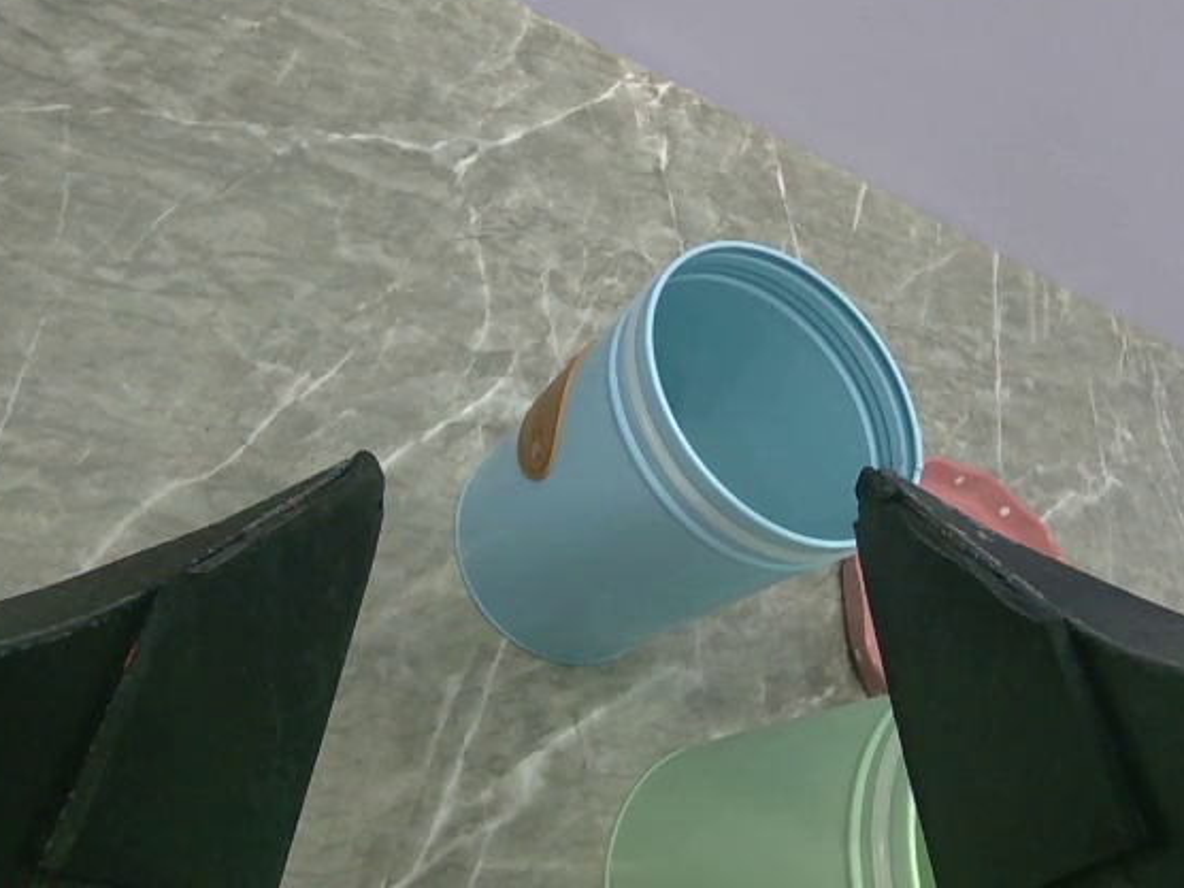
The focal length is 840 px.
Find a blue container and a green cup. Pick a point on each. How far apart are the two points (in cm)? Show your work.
Blue container: pixel (682, 471), depth ≈ 22.7 cm
Green cup: pixel (795, 803), depth ≈ 24.0 cm
Offset across the image ≈ 10.4 cm
Depth offset = 24.0 - 22.7 = 1.3 cm
Distance = √(offset across the image² + depth offset²) = √(10.4² + 1.3²) = 10.5 cm
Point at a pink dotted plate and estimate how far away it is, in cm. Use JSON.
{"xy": [965, 488], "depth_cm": 50.8}
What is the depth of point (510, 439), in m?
0.32
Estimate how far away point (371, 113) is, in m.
0.42
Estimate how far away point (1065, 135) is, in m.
0.62
